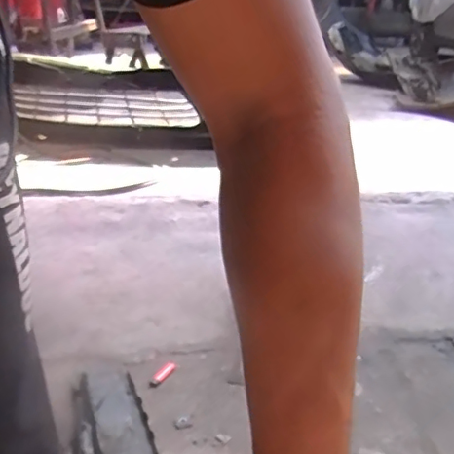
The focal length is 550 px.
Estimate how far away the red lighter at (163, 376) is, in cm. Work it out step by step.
Endpoints: (174, 362), (150, 386)
Real span ≈ 8.0 cm
Span in pixels = √((174 − 150)² + (386 − 362)²) = 34 px
Distance from the camera = focal length × real span ÷ span in pixels = 550 × 8.0 ÷ 34 = 129.4 cm
